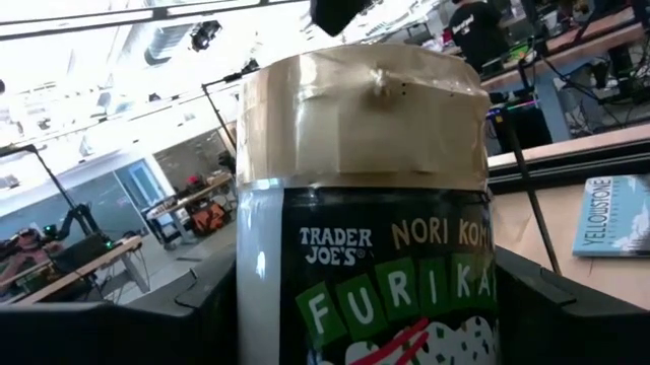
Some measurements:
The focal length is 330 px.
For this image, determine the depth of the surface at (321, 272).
6.1 centimetres
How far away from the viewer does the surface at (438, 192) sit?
6.4 centimetres
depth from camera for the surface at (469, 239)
6.6 centimetres
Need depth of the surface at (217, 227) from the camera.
498.3 centimetres
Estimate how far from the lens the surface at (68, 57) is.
356.1 centimetres
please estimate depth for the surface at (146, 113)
462.3 centimetres
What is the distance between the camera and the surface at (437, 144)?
6.5 centimetres
